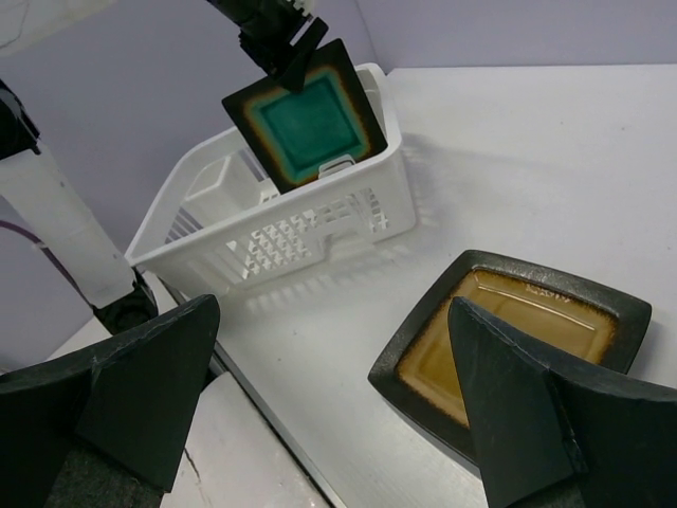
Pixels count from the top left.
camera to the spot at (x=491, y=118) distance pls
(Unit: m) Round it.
0.67
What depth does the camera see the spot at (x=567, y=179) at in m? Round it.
0.51
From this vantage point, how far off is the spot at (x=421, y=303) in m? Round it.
0.45
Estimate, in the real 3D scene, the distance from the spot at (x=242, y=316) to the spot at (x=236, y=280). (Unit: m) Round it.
0.05
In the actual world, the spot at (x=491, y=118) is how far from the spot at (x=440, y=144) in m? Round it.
0.09
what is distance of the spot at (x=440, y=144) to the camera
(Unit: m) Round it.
0.68
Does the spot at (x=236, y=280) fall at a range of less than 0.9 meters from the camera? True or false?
true
